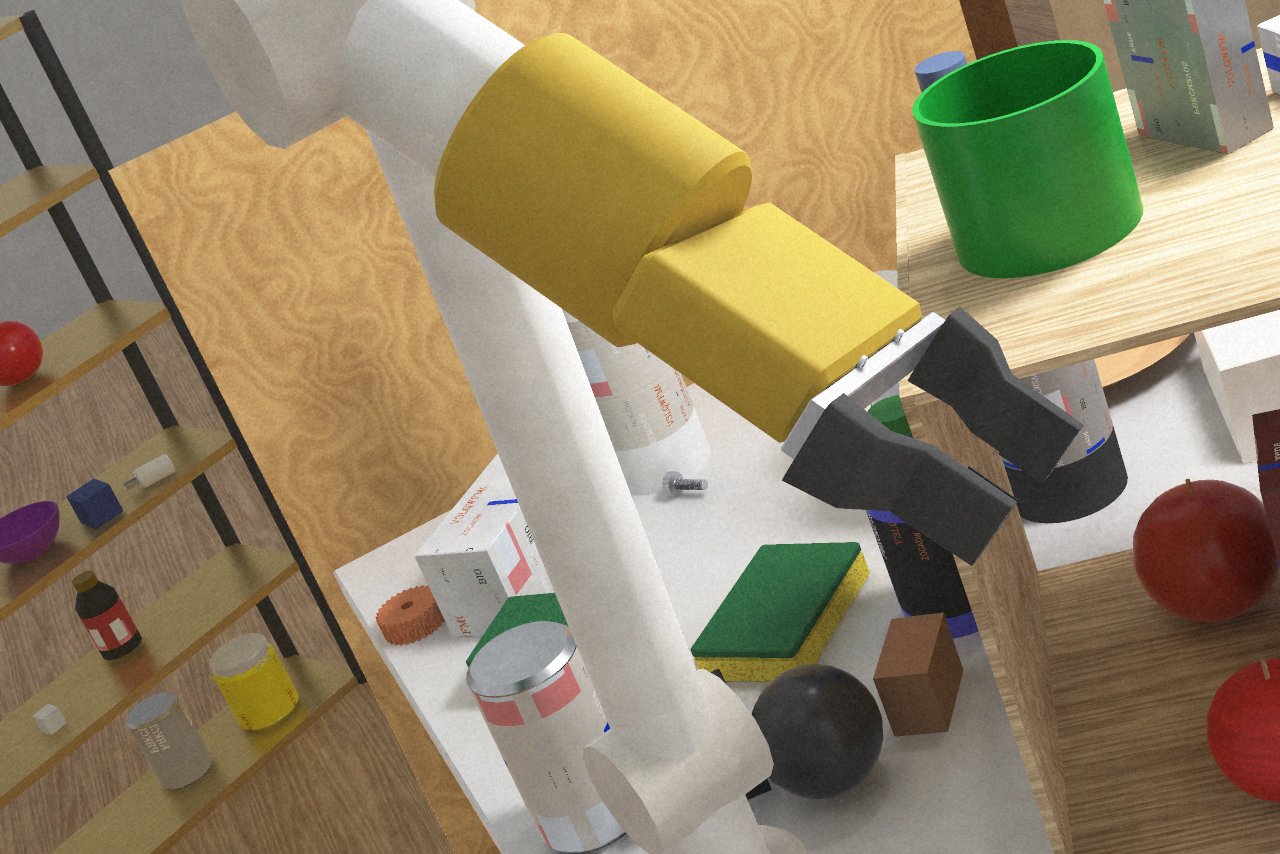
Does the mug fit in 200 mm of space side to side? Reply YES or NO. YES
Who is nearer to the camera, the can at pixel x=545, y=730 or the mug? mug
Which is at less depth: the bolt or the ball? ball
